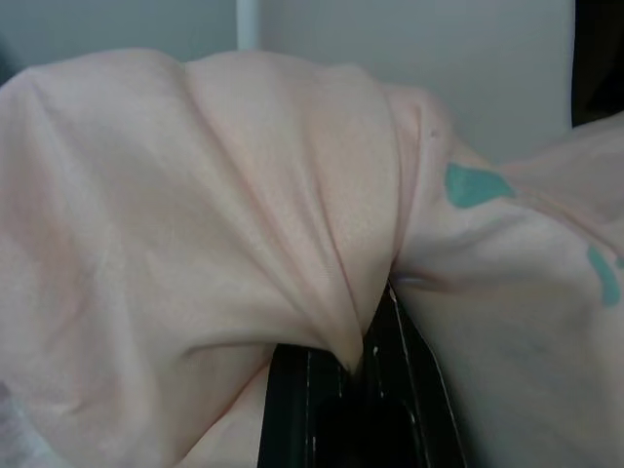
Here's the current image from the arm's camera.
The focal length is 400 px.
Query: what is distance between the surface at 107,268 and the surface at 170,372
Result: Roughly 2.4cm in a straight line.
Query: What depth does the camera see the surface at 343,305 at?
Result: Looks like 6.8cm.
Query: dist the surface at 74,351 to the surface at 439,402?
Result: I get 7.2cm.
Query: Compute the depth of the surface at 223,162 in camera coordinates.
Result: 7.4cm from the camera.
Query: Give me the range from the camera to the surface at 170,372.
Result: Maybe 7.9cm.
